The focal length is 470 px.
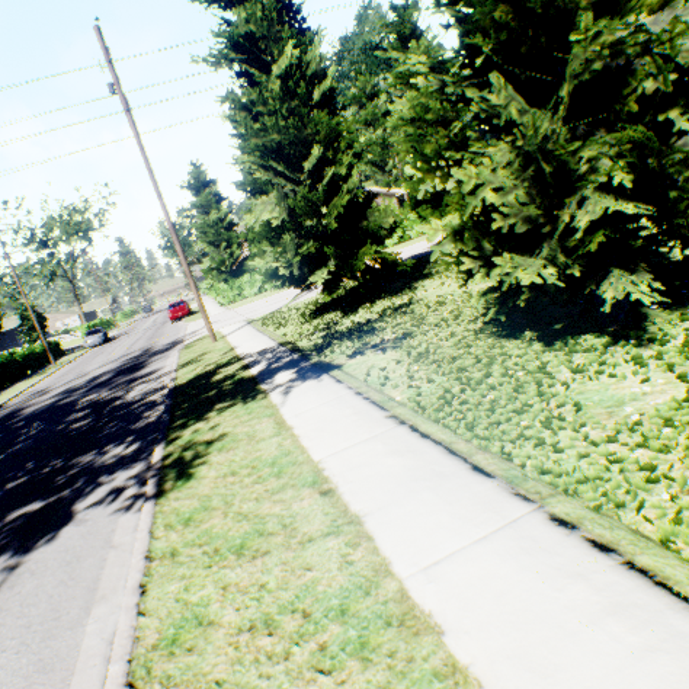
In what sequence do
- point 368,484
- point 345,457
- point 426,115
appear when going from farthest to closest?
point 426,115 > point 345,457 > point 368,484

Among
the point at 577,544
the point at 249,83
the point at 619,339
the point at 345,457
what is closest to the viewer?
the point at 577,544

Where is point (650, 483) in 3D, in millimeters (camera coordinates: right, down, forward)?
(2224, 1008, 3684)

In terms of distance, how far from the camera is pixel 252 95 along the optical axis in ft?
40.3

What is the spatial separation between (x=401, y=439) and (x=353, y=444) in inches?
23.4

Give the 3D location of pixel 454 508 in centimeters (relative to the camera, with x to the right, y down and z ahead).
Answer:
(86, 131, 390)

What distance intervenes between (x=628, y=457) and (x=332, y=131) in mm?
11991

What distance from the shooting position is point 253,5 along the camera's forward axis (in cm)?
1243

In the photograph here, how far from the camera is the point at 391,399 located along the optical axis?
6.65 metres

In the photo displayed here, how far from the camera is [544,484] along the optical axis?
389 cm

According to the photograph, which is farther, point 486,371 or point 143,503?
point 486,371

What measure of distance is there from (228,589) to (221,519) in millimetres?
1124

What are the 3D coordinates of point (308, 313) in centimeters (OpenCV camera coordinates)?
(-145, -125, 1798)

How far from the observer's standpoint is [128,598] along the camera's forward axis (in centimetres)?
395

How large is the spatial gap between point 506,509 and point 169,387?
10.3 meters

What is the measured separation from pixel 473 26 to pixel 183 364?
41.2ft

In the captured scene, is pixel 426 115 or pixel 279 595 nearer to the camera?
pixel 279 595

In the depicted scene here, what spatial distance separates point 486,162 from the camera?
5.48 meters

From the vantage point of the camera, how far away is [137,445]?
846 centimetres

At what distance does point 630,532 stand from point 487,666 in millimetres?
1328

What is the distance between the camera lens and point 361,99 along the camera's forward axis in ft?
240

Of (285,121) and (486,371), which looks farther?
(285,121)

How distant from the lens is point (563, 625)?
2.68 m
